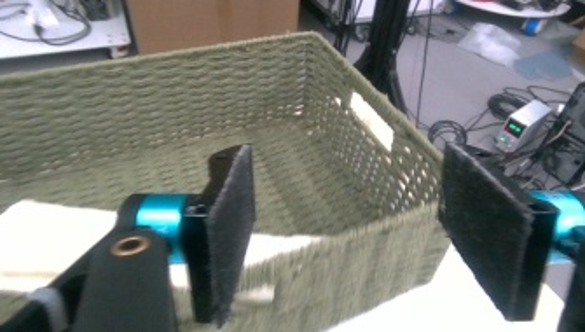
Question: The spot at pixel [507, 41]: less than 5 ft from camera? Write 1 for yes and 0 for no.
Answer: 0

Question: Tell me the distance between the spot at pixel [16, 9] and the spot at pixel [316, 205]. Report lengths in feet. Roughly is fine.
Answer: 7

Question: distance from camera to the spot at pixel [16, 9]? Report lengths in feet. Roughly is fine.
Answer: 6

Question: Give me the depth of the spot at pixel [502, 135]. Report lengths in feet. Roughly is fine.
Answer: 5

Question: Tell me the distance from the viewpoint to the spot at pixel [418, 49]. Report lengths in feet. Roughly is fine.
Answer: 7

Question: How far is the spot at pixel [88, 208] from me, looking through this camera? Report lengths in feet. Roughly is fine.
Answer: 1

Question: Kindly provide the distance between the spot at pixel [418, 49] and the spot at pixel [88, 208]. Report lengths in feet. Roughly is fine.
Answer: 7

